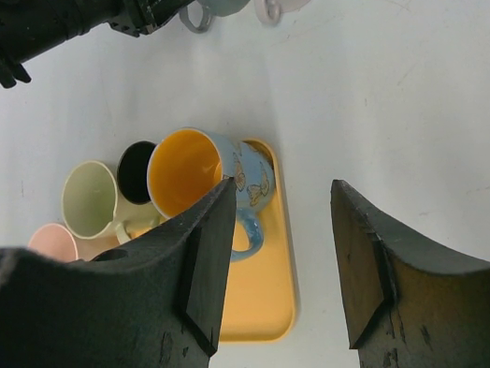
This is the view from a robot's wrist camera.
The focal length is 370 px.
- Which side of the gripper jaws is the light blue mug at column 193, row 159 on in the image, right or left?
1) right
2) left
- 2
- Going sideways, which direction moves the gripper away from the tray at column 259, row 307: right or left?
1) left
2) right
- 2
- Moving the tray at column 259, row 307 toward the light blue mug: up or down, as seen in the picture?
1) up
2) down
- 1
- Would the fingertips move past the light blue mug with the gripper advancing 10 inches?
1) Yes
2) No
- 1
